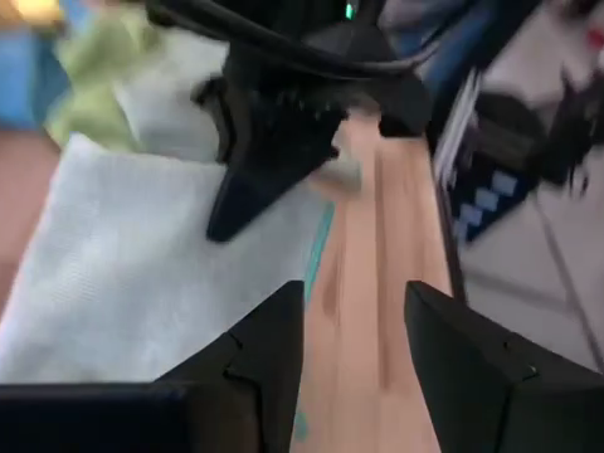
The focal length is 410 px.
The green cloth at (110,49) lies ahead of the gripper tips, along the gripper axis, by 36 centimetres.
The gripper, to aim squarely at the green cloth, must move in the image up.
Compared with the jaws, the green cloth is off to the left.
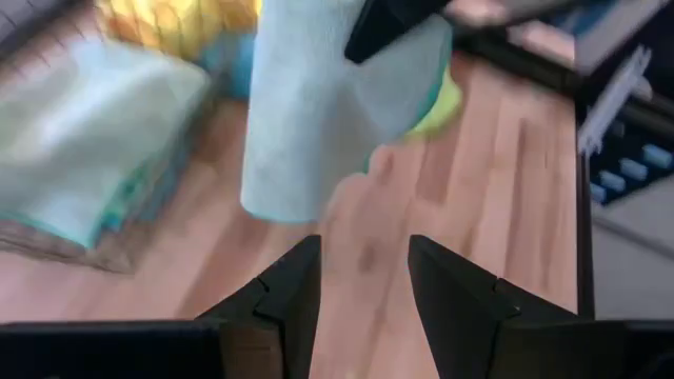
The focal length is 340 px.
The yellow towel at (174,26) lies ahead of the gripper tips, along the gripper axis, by 35 centimetres.
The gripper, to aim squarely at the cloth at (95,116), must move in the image up.
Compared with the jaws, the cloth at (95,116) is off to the left.
